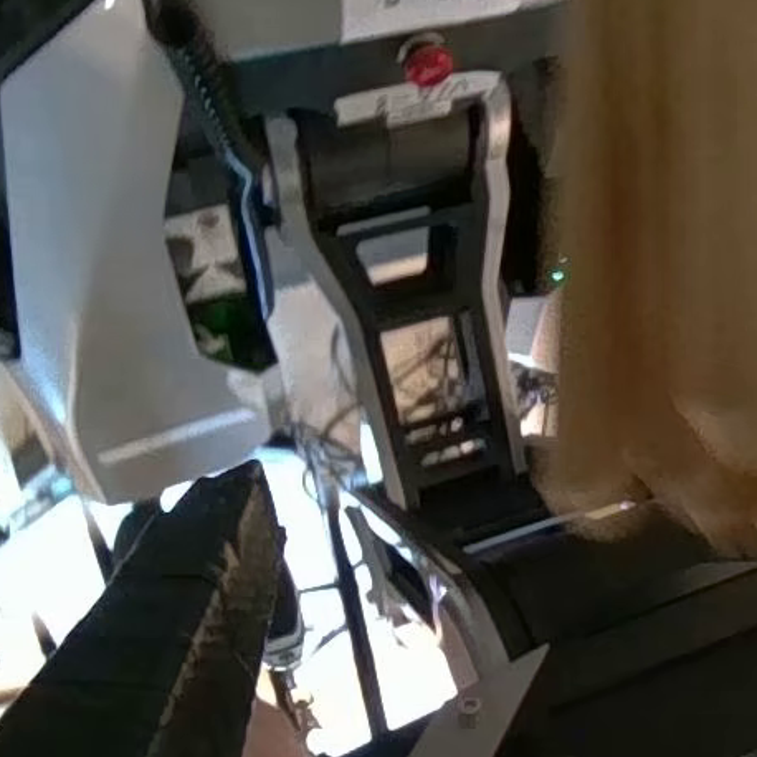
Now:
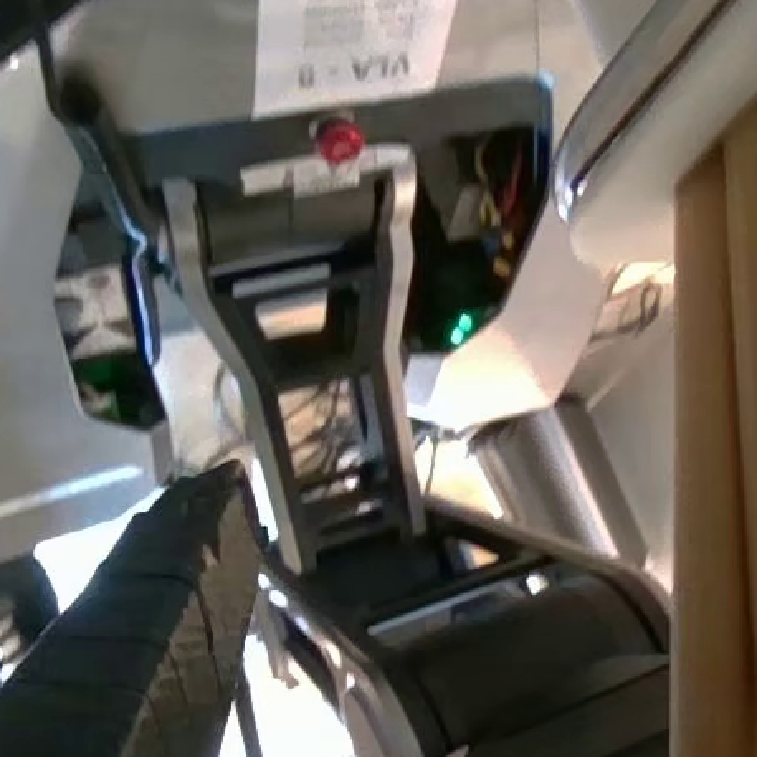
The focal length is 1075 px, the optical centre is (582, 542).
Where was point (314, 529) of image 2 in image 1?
[418, 468]
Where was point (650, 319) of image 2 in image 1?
out of view
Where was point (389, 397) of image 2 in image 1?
[488, 335]
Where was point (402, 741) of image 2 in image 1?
[488, 642]
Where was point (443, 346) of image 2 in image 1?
[544, 289]
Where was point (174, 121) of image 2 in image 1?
[268, 47]
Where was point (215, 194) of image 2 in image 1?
[313, 128]
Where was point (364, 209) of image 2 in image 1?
[459, 144]
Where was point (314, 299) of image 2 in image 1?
[416, 242]
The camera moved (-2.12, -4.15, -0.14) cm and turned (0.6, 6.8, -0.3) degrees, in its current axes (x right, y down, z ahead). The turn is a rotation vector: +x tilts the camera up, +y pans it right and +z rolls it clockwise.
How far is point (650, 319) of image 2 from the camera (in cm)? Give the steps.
In image 1: out of view, so can't triangulate
Depth ≈ 148.5 cm
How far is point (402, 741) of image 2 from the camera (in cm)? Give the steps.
In image 1: (488, 642)
Lens distortion: small
Corrected for the turn = (488, 642) rotated by (-0.6, -6.8, 0.3) degrees = (357, 654)
Parallax in y = 654 - 741 = -87 px
Pixels from centre = 654 - 542 = 112 px
Depth = (focal length * move down - pixels from centre * move ahead) / parallax = (1075 * (-4.15) - 112 * (-0.14)) / (-87) = (-4461.25 - (-15.68)) / (-87) = -4445.57 / (-87) = 51.1 cm
